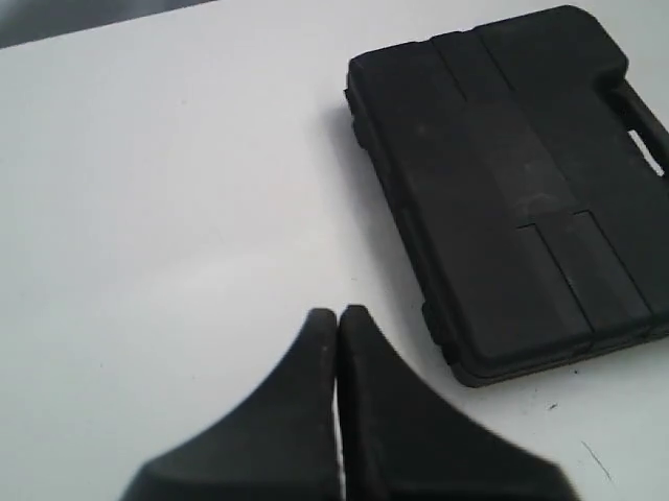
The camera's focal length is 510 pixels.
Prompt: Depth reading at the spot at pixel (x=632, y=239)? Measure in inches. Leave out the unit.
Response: 12.8

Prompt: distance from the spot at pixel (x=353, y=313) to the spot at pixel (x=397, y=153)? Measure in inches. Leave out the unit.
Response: 10.5

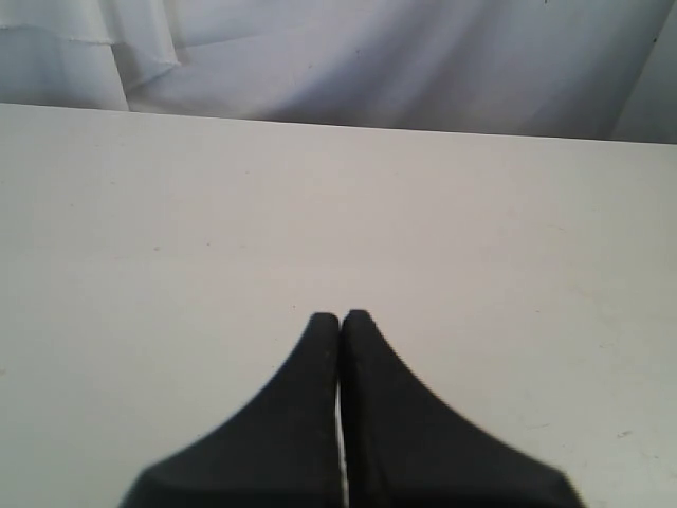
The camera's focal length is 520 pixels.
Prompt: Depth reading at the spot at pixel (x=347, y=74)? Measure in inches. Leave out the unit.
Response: 32.8

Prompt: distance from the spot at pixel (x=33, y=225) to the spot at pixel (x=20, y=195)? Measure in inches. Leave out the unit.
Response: 2.5

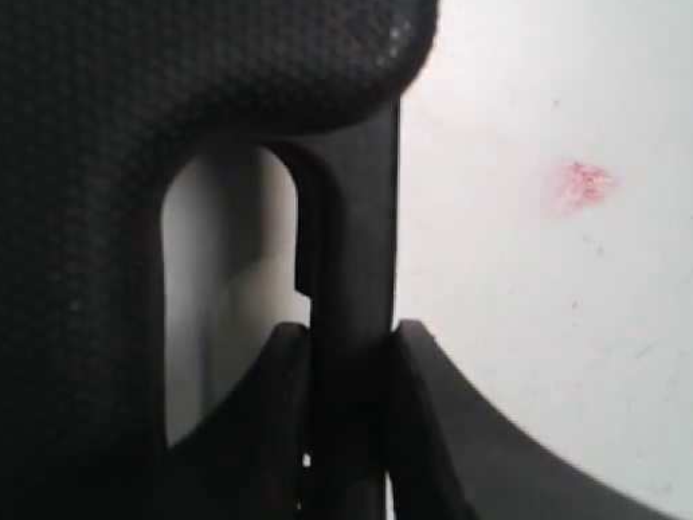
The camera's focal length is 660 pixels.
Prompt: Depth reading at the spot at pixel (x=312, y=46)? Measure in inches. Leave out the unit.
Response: 3.0

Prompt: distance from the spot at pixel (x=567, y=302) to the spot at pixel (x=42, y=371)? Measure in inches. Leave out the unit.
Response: 5.0

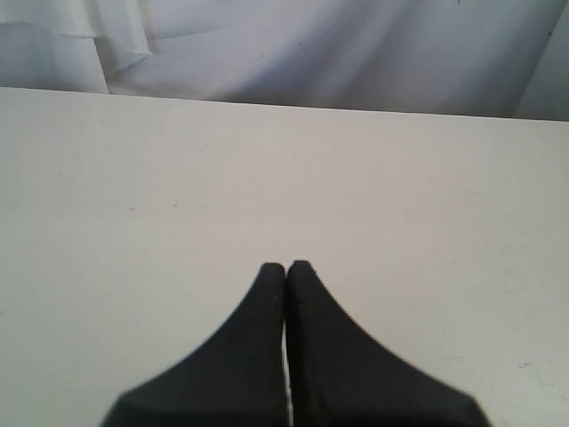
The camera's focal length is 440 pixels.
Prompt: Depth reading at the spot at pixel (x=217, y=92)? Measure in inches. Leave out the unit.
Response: 34.2

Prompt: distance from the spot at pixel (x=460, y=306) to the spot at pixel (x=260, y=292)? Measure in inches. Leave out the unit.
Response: 12.2

